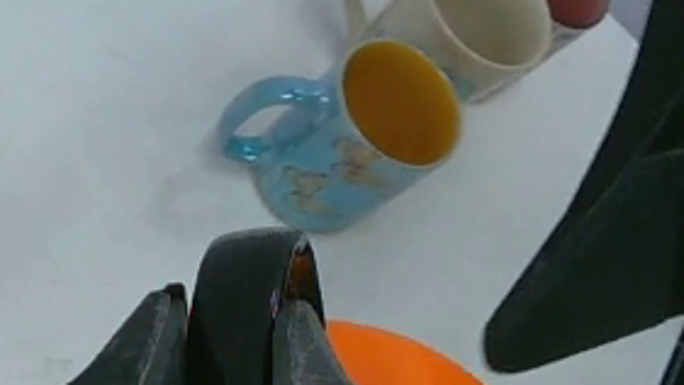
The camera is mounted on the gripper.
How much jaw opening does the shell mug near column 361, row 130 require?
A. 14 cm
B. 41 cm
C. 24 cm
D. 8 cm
D.
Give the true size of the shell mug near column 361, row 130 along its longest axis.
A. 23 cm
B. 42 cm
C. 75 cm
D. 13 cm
D.
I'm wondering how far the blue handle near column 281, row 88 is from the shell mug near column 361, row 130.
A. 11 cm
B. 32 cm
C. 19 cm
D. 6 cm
D.
